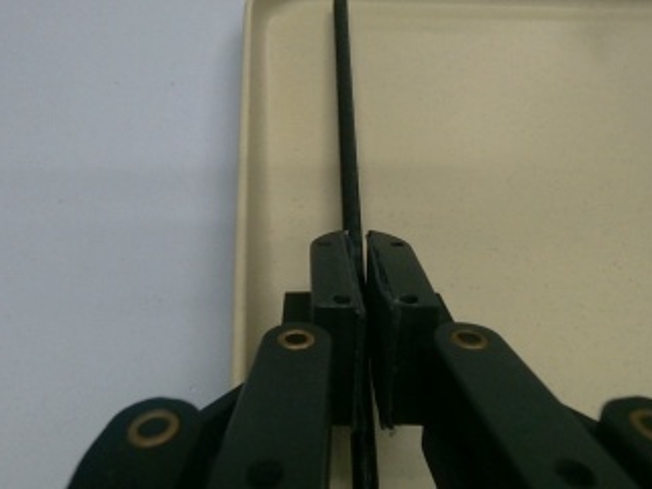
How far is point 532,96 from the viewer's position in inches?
6.69

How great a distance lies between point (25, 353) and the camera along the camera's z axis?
0.345 feet

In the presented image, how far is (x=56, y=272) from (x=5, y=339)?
20 mm

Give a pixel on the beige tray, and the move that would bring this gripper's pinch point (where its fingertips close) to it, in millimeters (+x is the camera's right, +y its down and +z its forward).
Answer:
[540,153], offset (66, -37, 39)

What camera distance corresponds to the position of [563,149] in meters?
0.154

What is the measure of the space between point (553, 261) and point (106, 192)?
135 millimetres

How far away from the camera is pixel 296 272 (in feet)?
0.384

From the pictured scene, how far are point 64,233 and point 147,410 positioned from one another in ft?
0.285

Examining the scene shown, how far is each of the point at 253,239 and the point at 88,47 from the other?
11.2cm

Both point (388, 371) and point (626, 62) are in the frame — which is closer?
point (388, 371)

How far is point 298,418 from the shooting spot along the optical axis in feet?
0.178

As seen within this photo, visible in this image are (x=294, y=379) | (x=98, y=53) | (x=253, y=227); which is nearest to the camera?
(x=294, y=379)

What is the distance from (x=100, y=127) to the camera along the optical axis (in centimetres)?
14.4

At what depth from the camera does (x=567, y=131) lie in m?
0.160

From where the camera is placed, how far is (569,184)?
0.476 ft

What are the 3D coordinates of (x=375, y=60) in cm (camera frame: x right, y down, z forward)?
(2.0, -7.3, 17.5)

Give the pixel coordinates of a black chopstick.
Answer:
(347, 153)

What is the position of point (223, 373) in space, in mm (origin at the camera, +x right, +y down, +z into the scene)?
(-25, 32, 107)

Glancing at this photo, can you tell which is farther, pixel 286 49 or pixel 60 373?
pixel 286 49
